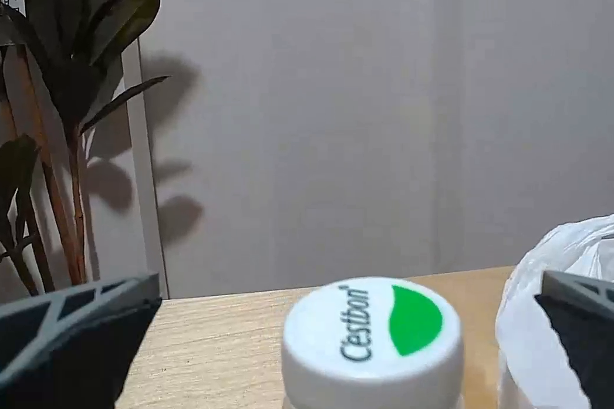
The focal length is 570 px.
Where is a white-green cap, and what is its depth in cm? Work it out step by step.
Location: (353, 389)
Edge pixels: (282, 366), (462, 366)
Apparent span = 462 - 282 = 180 px
Actual span: about 3.0 cm
Distance from the camera = focal length * actual span / apparent span = 570 * 3.0 / 180 = 9.5 cm
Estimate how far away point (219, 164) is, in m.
1.567
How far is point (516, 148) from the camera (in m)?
1.496
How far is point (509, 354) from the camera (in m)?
0.247
